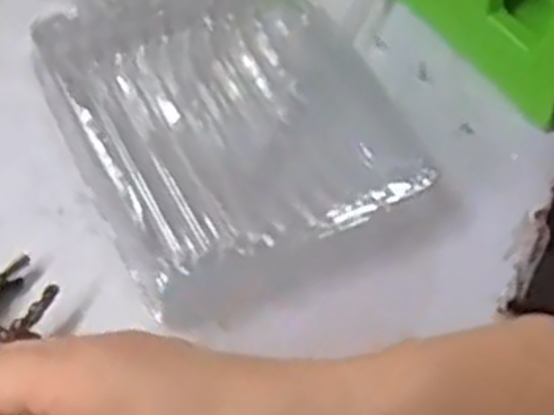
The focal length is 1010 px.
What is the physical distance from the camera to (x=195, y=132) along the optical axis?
50.1 cm

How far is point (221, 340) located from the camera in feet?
1.458

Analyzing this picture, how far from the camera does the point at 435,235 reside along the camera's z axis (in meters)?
0.474

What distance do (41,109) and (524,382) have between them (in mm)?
300

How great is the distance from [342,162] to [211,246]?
0.081 metres

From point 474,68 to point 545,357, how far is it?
24.5 centimetres

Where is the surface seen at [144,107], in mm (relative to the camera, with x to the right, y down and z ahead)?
(-67, -50, 505)

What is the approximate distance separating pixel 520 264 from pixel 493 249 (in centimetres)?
1.4

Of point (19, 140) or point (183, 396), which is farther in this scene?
point (19, 140)

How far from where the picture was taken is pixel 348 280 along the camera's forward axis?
0.462m

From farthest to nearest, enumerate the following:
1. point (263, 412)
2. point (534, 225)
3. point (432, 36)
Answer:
point (432, 36) → point (534, 225) → point (263, 412)

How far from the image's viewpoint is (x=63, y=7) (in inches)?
20.89

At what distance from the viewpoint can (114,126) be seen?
0.493 meters

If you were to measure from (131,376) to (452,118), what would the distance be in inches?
10.74

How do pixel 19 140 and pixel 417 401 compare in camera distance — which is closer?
pixel 417 401

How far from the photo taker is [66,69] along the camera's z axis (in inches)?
19.82

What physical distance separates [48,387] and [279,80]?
0.848 ft

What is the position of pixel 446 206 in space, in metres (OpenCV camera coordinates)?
(0.078, 0.000, 0.480)

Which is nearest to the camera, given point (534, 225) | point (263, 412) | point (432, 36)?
point (263, 412)

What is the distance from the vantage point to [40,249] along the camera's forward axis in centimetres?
46.4

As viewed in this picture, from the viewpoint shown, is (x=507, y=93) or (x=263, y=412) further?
(x=507, y=93)

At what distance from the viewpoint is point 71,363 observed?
30.1 centimetres

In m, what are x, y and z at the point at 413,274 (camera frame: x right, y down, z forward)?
(0.061, 0.031, 0.467)
